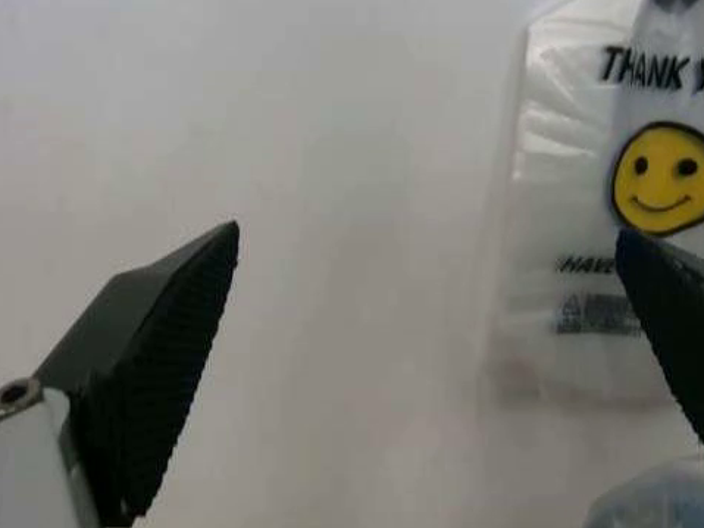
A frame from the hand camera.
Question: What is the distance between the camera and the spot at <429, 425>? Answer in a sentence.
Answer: The spot at <429, 425> sits 54.7cm from the camera.

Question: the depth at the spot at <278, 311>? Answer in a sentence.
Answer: The photo places the spot at <278, 311> at a depth of 51.0cm.

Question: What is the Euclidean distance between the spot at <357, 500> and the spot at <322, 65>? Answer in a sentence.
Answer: Taking depth into account, the spot at <357, 500> and the spot at <322, 65> are 37.2cm apart.

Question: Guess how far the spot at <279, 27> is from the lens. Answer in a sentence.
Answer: The estimated depth of the spot at <279, 27> from the camera is 43.9cm.

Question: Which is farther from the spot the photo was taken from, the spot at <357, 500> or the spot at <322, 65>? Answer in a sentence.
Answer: Given the spot at <357, 500> and the spot at <322, 65>, the farther one from the lens is the spot at <357, 500>.

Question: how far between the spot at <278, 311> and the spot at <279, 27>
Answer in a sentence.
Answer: The spot at <278, 311> and the spot at <279, 27> sit about 21.3cm from each other.

